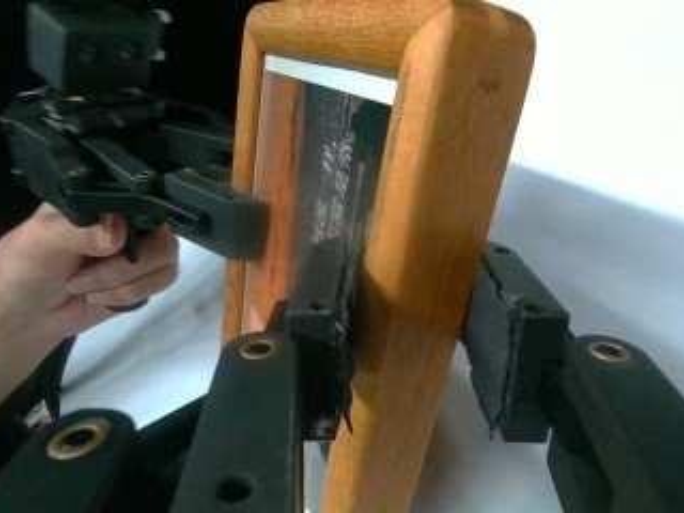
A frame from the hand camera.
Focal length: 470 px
**Question:** How far does pixel (x=445, y=204) sit from the rail at (x=443, y=193) in mm?
**Answer:** 2 millimetres

**Question:** Pixel (x=445, y=204) is it farther from camera than pixel (x=122, y=174)?
1) No
2) Yes
**Answer:** 1

**Question:** What distance separates pixel (x=571, y=142) from the camera?
1) 122 millimetres
2) 67 millimetres
3) 221 millimetres
**Answer:** 3

**Question:** What distance is the rail at (x=443, y=193) from the camera at?
1) 78 millimetres
2) 42 millimetres
**Answer:** 1

